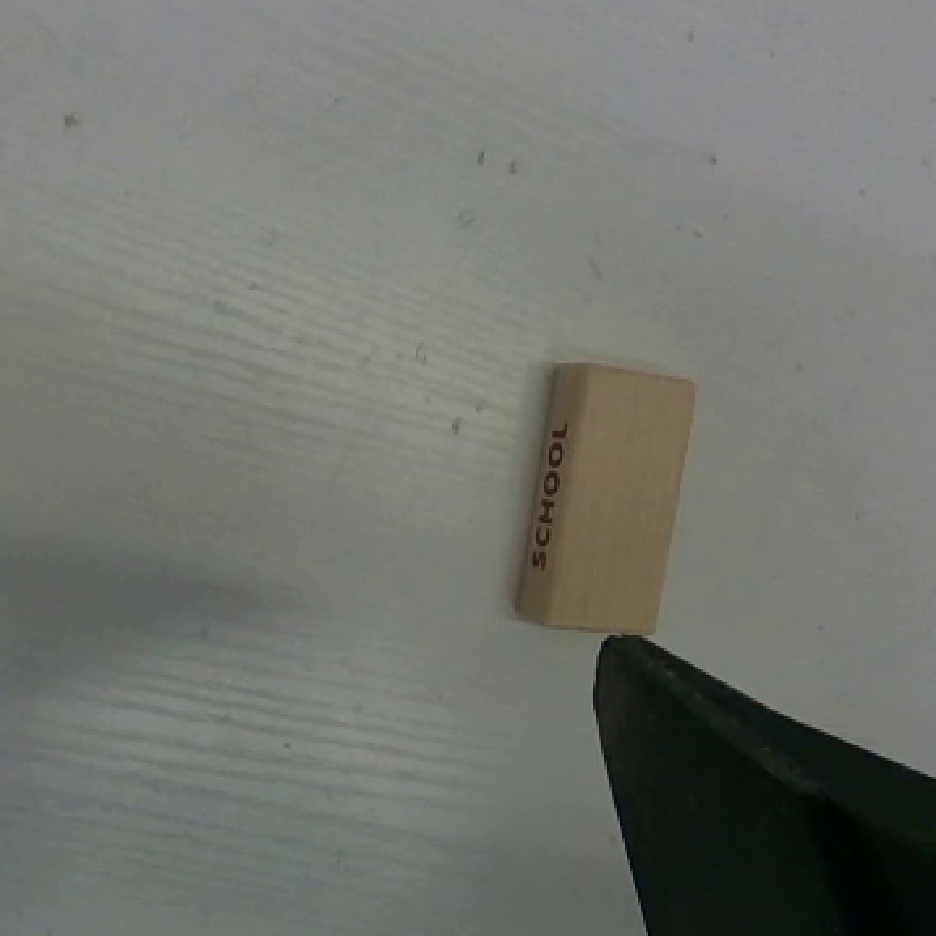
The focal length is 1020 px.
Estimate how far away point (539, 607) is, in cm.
23.0
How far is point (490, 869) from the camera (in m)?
0.246
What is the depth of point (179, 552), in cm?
21.3
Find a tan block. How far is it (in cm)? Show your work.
Location: (610, 498)
Opposite edges: (583, 632), (626, 369)
Size in the image = √((626 − 583)² + (632 − 369)²) = 266 px
Physical size ≈ 5.9 cm
Distance from the camera = focal length × physical size / size in the image = 1020 × 5.9 / 266 = 22.6 cm
